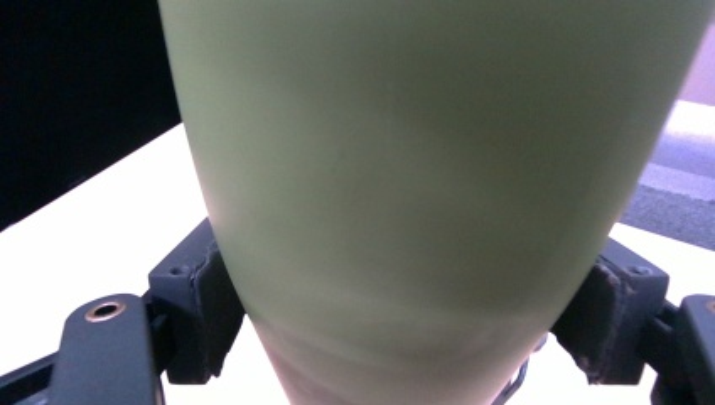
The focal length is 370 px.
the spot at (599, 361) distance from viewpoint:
7.1cm.
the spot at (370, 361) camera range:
6.3cm.
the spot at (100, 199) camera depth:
43.0cm.
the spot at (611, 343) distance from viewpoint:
6.9cm.
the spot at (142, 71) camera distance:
102.3cm.
